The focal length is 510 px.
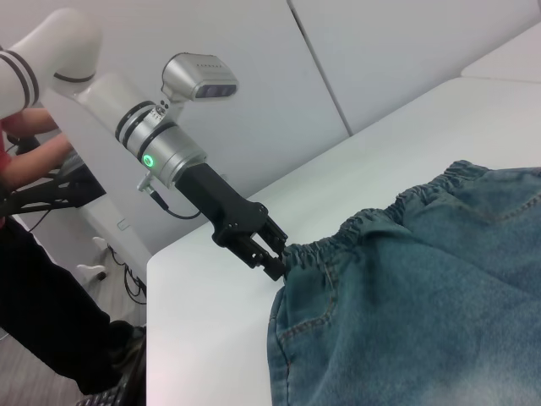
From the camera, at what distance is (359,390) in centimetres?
37.1

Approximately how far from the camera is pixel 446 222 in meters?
0.488

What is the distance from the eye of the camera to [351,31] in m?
0.793

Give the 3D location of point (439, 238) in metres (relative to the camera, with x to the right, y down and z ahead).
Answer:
(0.151, 0.031, 0.477)

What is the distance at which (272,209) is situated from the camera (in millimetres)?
763

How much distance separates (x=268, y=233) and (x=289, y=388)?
0.171 meters

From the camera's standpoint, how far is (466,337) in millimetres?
363

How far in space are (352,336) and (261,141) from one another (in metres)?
0.470

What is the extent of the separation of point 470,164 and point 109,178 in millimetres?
527

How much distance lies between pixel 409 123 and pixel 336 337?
456 millimetres

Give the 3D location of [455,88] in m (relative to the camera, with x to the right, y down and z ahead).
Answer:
(0.284, -0.184, 0.819)

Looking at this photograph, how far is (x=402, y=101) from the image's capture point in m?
0.871

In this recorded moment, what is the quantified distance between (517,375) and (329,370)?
0.138 m

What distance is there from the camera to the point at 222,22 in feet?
2.428

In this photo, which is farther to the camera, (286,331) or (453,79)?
(453,79)

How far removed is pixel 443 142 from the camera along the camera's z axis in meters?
0.668

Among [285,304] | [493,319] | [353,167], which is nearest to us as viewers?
[493,319]

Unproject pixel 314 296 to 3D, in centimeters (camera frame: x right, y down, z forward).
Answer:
(3.6, 8.9, 49.3)

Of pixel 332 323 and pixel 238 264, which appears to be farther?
pixel 238 264

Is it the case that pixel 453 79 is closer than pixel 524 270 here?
No

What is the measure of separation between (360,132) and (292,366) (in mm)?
524

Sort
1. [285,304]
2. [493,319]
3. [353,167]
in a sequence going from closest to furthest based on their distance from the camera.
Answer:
[493,319] → [285,304] → [353,167]

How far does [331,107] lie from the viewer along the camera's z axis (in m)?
0.839
